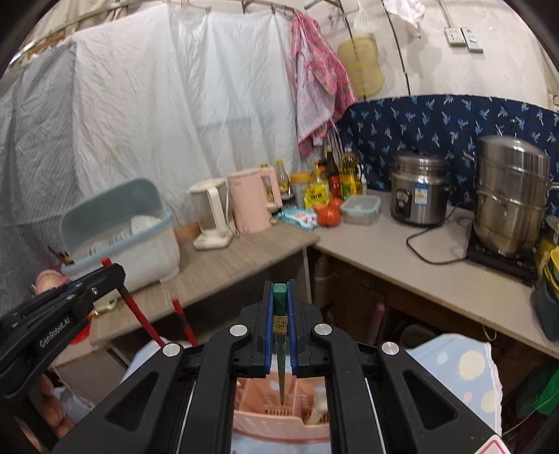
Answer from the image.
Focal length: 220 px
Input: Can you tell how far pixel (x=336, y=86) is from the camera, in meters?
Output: 0.934 m.
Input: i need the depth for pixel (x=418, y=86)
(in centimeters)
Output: 71.2 cm.
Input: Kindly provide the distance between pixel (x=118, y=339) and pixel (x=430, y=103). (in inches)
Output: 57.3 in.
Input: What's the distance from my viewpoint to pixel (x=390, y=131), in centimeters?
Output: 88.9 cm.
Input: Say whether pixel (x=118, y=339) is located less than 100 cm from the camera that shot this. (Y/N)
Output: Y.
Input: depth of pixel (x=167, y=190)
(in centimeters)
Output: 75.6 cm.
